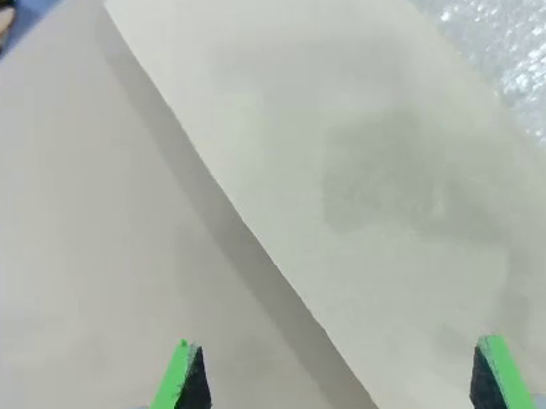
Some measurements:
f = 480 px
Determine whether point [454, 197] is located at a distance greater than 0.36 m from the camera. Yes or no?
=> no
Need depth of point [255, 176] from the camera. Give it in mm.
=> Somewhere near 231 mm.
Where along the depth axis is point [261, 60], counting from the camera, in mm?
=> About 212 mm.
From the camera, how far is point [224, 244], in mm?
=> 273 mm from the camera.
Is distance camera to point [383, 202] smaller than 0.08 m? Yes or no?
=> no
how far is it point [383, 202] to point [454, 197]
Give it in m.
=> roughly 0.031 m
